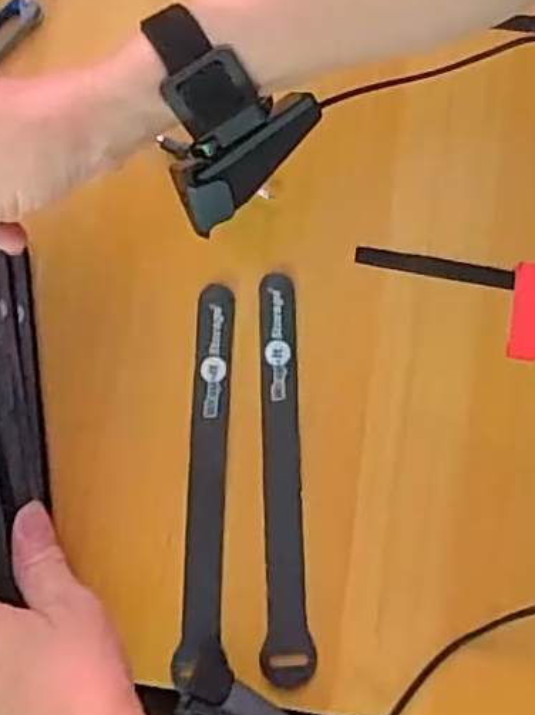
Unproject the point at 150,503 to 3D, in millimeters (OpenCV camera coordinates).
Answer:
(-58, 71, 441)

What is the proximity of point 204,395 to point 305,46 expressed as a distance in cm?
18.8

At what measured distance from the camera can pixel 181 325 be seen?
0.438 m

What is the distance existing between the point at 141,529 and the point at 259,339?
0.112 meters

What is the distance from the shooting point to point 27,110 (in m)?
0.328

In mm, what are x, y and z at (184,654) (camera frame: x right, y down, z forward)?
(-38, 143, 434)

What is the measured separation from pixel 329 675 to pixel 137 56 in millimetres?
304

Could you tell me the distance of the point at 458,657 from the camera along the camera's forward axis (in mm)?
409

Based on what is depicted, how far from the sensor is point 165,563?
440mm

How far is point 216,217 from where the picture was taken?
391mm

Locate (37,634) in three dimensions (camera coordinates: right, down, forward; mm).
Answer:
(-94, 113, 377)

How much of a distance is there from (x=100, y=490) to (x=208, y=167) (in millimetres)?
175

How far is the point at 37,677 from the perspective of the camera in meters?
0.368

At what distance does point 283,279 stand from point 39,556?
173mm

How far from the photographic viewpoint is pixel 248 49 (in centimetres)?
33.3

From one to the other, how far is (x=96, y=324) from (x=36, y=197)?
0.331 feet

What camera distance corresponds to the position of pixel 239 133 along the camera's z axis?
0.369 metres

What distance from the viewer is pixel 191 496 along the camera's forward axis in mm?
443
